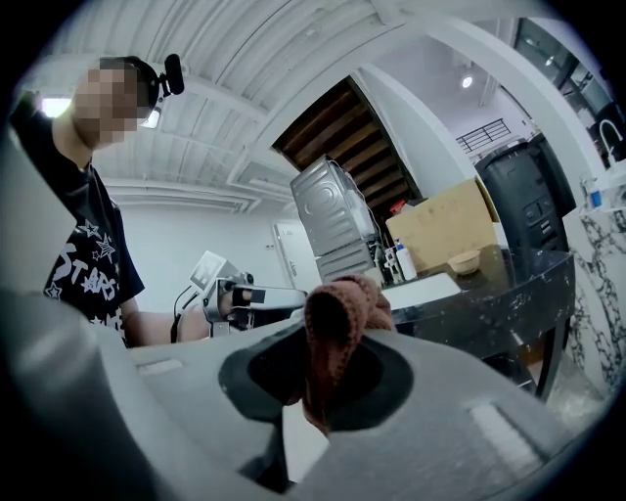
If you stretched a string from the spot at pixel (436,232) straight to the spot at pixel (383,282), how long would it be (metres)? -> 0.37 meters
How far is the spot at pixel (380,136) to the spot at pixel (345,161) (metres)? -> 0.60 meters
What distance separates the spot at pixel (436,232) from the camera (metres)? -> 0.62 meters
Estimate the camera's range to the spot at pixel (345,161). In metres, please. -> 2.00 meters
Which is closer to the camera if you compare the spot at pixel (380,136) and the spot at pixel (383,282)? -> The spot at pixel (383,282)
